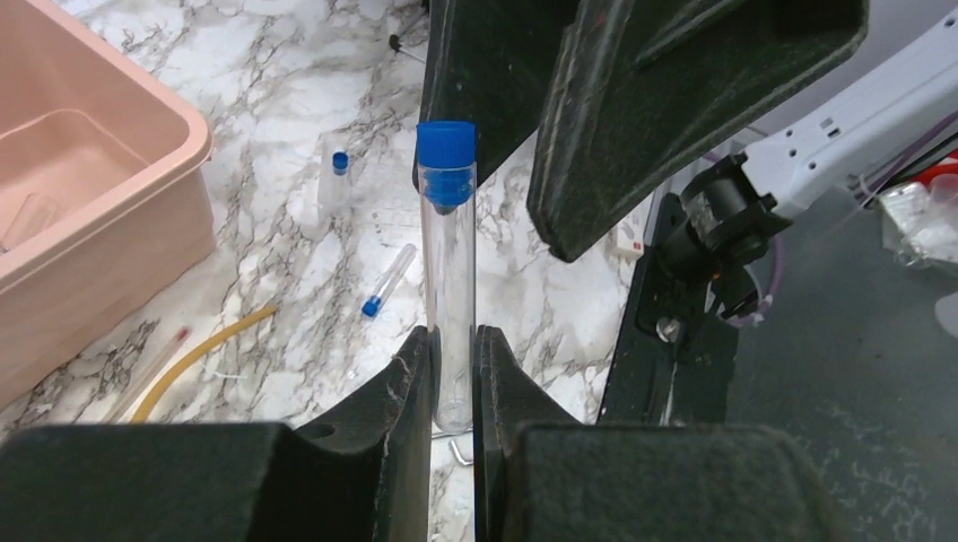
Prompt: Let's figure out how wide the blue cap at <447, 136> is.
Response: 1.2cm

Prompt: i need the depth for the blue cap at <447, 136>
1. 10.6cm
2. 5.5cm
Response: 1

